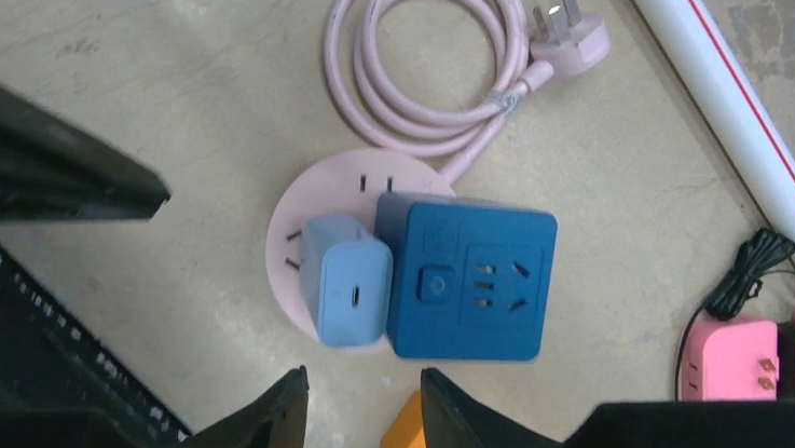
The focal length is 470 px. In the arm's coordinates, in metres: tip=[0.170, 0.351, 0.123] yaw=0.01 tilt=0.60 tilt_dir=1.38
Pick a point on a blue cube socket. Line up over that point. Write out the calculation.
Blue cube socket: at (473, 245)
Where the gripper would land: (364, 277)
Error right in the image ~ 0.040 m
Error up in the image ~ 0.012 m
Image right, in the arm's axes = (cos(yaw), sin(yaw)) = (cos(0.01), sin(0.01)) = (1.000, 0.010)
Image up, in the arm's axes = (-sin(yaw), cos(yaw)) = (-0.010, 1.000)
Move = error right * image right + error up * image up = 0.040 * (1.000, 0.010) + 0.012 * (-0.010, 1.000) = (0.040, 0.012) m
Target = tip + move = (0.170, 0.351) + (0.040, 0.012) = (0.210, 0.363) m
Length of the move = sqrt(0.040**2 + 0.012**2) = 0.042 m
Lined up before moving (within 0.02 m)? 0.042 >= 0.02, so no
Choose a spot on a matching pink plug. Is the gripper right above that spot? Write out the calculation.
Matching pink plug: at (724, 339)
Where the gripper would land: (364, 277)
Error right in the image ~ 0.238 m
Error up in the image ~ -0.080 m
Image right, in the arm's axes = (cos(yaw), sin(yaw)) = (cos(0.01), sin(0.01)) = (1.000, 0.010)
Image up, in the arm's axes = (-sin(yaw), cos(yaw)) = (-0.010, 1.000)
Move = error right * image right + error up * image up = 0.238 * (1.000, 0.010) + (-0.080) * (-0.010, 1.000) = (0.239, -0.078) m
Target = tip + move = (0.170, 0.351) + (0.239, -0.078) = (0.409, 0.273) m
Length of the move = sqrt(0.239**2 + (-0.078)**2) = 0.251 m
Lined up (within 0.02 m)? 0.251 >= 0.02, so no
